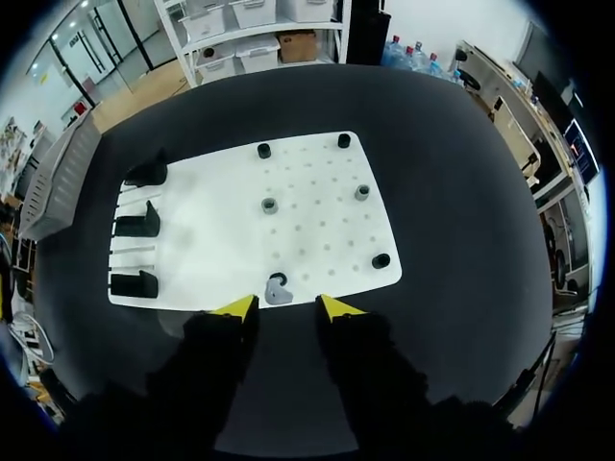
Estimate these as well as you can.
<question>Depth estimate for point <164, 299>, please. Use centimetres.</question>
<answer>about 14.8 centimetres</answer>
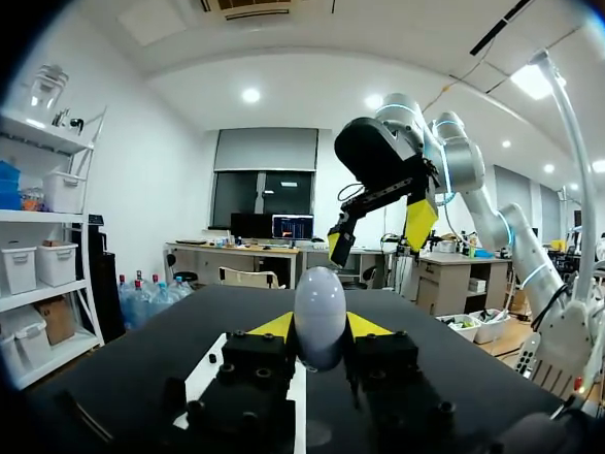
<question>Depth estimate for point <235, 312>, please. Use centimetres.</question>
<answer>about 48.8 centimetres</answer>
